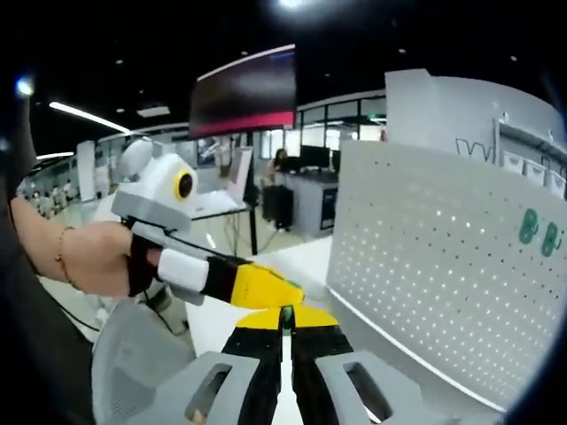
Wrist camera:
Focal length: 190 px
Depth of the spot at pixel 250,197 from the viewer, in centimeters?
Its depth is about 93 centimeters.
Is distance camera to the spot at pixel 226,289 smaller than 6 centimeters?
no
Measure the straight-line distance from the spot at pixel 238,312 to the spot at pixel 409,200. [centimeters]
Close to 41 centimeters.
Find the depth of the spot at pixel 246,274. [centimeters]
11 centimeters from the camera.
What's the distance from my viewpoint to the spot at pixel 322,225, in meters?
Approximately 2.59 meters.
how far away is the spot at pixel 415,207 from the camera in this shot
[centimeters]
It's roughly 24 centimeters from the lens.
